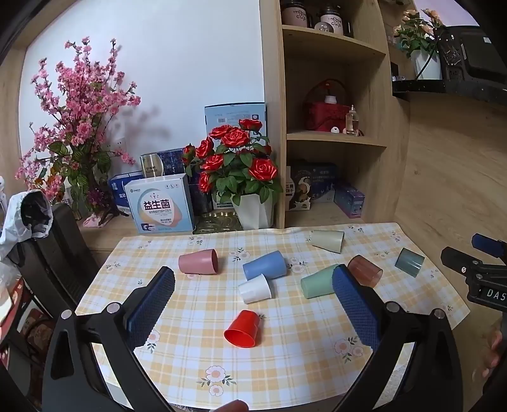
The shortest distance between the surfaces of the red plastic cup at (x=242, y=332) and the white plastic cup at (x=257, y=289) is 0.048m.
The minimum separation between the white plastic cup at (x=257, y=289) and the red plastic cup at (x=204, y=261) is 0.101m.
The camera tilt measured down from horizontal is 26 degrees.
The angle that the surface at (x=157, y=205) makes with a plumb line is 1 degree.
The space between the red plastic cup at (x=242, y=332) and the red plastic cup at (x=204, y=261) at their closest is 0.165m.
